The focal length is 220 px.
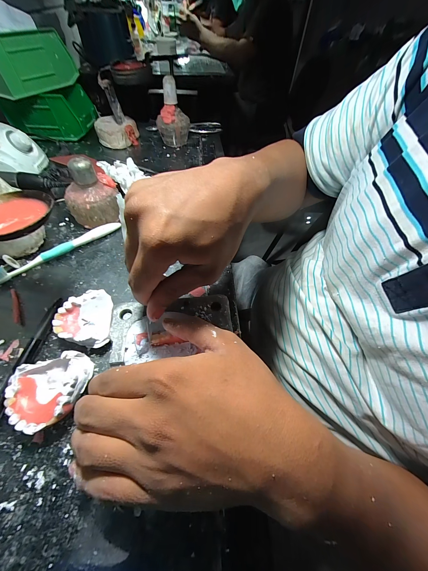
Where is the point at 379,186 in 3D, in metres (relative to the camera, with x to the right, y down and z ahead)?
(0.158, -0.095, 0.209)

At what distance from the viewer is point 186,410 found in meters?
0.125

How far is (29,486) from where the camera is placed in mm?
168

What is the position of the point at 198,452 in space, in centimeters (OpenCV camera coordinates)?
(-0.9, 9.1, 11.9)

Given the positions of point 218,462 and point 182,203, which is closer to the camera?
point 218,462

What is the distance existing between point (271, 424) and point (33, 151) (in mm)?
558

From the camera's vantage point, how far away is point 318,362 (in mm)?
268

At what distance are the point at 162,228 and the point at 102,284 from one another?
18.7cm

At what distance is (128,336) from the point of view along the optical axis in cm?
20.2

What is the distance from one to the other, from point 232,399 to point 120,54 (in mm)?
1233

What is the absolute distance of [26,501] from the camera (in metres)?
0.163

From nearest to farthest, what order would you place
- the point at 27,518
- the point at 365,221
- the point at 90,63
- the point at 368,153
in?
the point at 27,518, the point at 365,221, the point at 368,153, the point at 90,63

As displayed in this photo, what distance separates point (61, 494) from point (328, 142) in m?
0.440

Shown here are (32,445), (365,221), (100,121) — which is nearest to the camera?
(32,445)

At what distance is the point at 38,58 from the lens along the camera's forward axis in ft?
1.376

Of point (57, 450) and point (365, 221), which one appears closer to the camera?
point (57, 450)

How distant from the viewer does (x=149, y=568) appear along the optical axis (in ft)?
0.484

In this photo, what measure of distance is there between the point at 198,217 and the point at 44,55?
585mm

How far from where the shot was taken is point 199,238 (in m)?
0.149

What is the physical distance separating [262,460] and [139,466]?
7.0 centimetres

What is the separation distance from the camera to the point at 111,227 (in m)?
0.332

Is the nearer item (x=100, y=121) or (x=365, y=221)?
(x=365, y=221)

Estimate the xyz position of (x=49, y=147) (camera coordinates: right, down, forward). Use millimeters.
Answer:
(-372, -310, 494)
